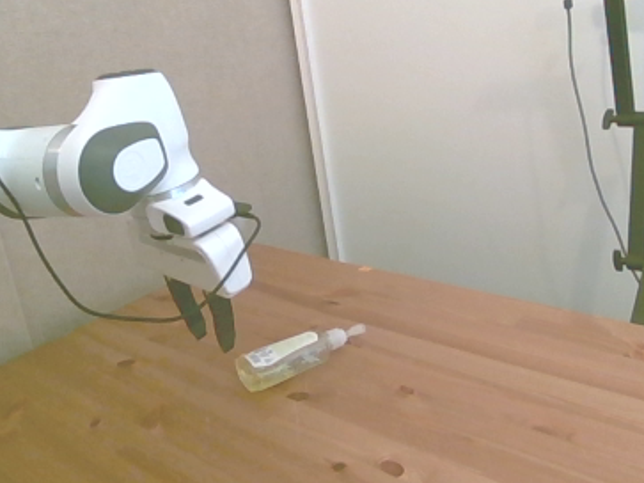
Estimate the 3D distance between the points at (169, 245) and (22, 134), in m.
0.204
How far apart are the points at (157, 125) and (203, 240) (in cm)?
13.1
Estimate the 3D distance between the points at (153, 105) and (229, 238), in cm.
16.3
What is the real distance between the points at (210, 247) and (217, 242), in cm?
1.0
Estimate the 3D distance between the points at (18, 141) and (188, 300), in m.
0.282
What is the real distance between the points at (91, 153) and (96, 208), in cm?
5.4
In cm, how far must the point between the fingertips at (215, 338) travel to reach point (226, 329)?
4.0
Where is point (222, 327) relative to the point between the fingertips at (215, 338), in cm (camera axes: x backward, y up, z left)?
3.6, 2.1, -1.6
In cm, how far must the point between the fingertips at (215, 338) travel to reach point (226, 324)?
4.6
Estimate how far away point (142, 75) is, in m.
0.734
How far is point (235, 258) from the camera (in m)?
0.763
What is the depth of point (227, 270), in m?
0.757
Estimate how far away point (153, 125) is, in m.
0.725
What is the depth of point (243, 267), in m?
0.772
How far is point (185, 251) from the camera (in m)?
0.800
